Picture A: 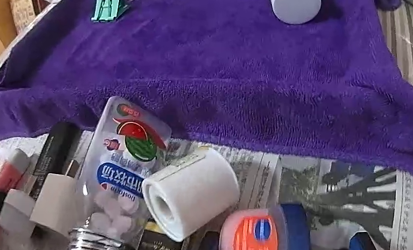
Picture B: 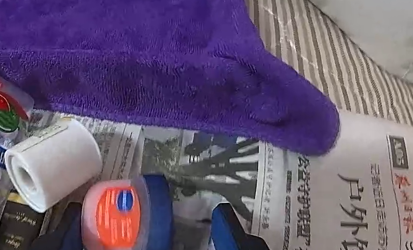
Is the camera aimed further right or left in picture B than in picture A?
right

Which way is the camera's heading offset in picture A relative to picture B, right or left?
left

